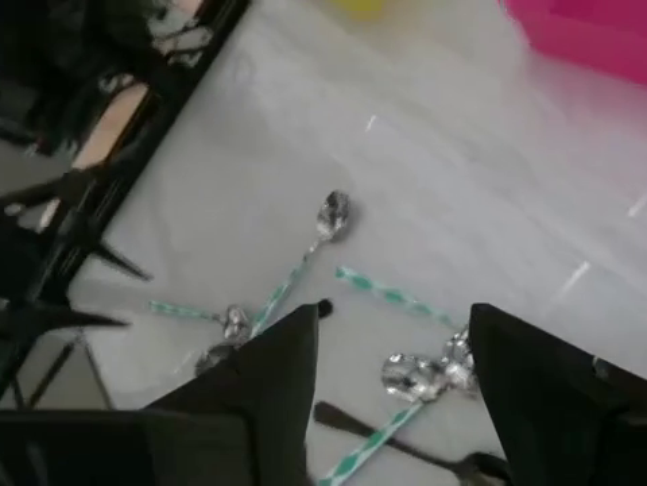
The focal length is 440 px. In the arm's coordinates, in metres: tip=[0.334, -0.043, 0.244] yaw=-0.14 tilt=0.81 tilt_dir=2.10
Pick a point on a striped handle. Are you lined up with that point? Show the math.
Striped handle: pixel (353, 461)
Spot straight below the gripper: (553, 343)
Offset right in the image ≈ -0.159 m
Offset up in the image ≈ -0.093 m
Image right, in the arm's axes = (cos(yaw), sin(yaw)) = (cos(-0.14), sin(-0.14)) = (0.990, -0.140)
Image up, in the arm's axes = (-sin(yaw), cos(yaw)) = (0.140, 0.990)
Move = offset right × image right + offset up × image up = -0.159 × (0.990, -0.140) + (-0.093) × (0.140, 0.990) = (-0.170, -0.070) m
New position = tip + move = (0.334, -0.043) + (-0.170, -0.070) = (0.164, -0.113) m
Length of the move = √((-0.170)² + (-0.070)²) = 0.184 m
Lined up (within 0.02 m)? 0.184 ≥ 0.02, so no
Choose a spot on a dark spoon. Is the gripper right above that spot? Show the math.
Dark spoon: pixel (336, 417)
Spot straight below the gripper: (553, 343)
Offset right in the image ≈ -0.183 m
Offset up in the image ≈ -0.062 m
Image right, in the arm's axes = (cos(yaw), sin(yaw)) = (cos(-0.14), sin(-0.14)) = (0.990, -0.140)
Image up, in the arm's axes = (-sin(yaw), cos(yaw)) = (0.140, 0.990)
Move = offset right × image right + offset up × image up = -0.183 × (0.990, -0.140) + (-0.062) × (0.140, 0.990) = (-0.190, -0.036) m
New position = tip + move = (0.334, -0.043) + (-0.190, -0.036) = (0.144, -0.079) m
Length of the move = √((-0.190)² + (-0.036)²) = 0.193 m
Lined up (within 0.02 m)? 0.193 ≥ 0.02, so no
